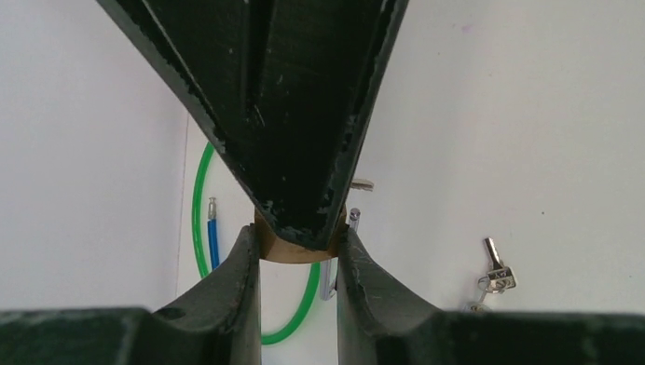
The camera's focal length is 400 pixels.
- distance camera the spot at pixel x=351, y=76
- Looks like 7.6 centimetres.
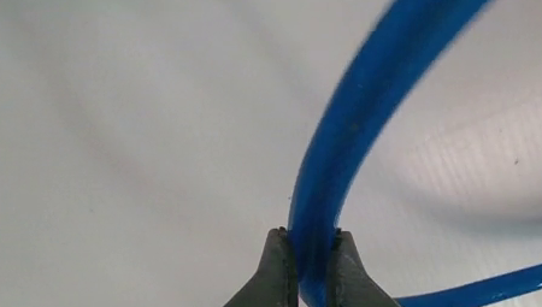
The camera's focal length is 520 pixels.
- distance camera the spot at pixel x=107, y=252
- Looks like 30.6 centimetres.
